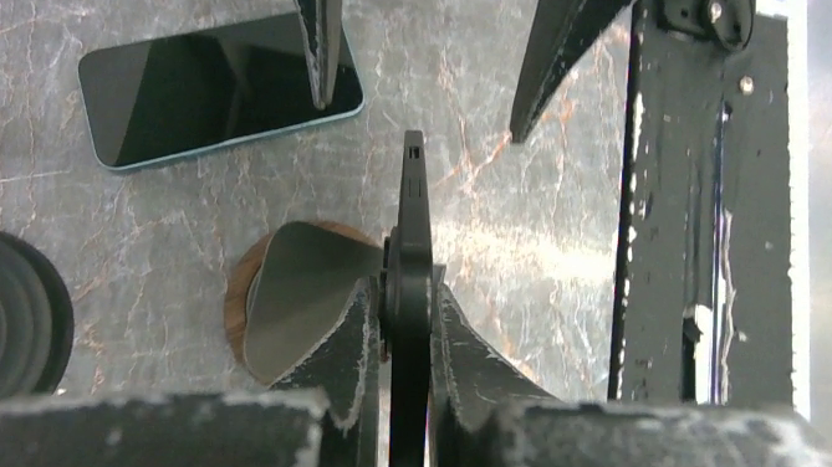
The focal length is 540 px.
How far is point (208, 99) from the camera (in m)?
0.294
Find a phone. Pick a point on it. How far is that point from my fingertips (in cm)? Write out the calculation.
Where the fingertips would meet: at (414, 296), depth ≈ 14.9 cm
Phone: at (190, 93), depth ≈ 29.3 cm
Ahead = object depth - fingertip depth = 29.3 - 14.9 = 14.4 cm
Right of the fingertips ≈ -12.4 cm
Down from the fingertips ≈ -9.3 cm
Distance = √(ahead² + right² + down²) = √(14.4² + (-12.4)² + (-9.3)²) = 21.2 cm
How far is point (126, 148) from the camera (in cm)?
28.1
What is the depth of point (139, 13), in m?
0.305
